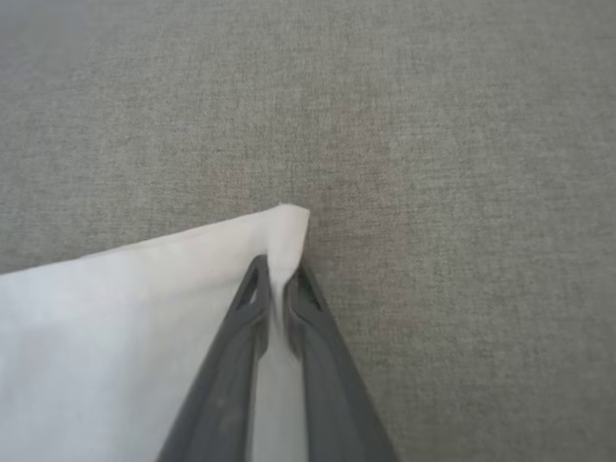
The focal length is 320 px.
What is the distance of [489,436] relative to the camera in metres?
0.079

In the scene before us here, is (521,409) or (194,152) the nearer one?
(521,409)

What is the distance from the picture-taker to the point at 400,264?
0.091 metres

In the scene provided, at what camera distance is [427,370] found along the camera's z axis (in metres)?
0.083

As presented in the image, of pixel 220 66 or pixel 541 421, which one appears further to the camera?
pixel 220 66

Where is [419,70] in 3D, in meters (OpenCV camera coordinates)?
(0.037, -0.053, 0.110)

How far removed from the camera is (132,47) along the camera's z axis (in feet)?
0.402

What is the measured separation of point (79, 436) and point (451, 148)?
0.138m

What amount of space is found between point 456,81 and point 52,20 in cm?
16.7

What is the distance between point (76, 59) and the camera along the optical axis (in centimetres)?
12.4

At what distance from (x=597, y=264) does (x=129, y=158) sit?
0.484 ft

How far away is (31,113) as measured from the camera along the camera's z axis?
0.117m

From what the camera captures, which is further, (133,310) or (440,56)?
(440,56)

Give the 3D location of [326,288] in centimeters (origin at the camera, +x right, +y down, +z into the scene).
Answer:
(0.5, 1.6, 9.0)

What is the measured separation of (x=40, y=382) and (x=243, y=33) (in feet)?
0.444

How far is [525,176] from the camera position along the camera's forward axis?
97 mm

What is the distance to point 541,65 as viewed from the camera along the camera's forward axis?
10.8 cm

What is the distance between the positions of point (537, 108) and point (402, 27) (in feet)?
0.172

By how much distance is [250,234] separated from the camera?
0.096m

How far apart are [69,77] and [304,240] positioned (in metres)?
0.116

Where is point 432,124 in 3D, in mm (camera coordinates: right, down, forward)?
(39, -33, 104)
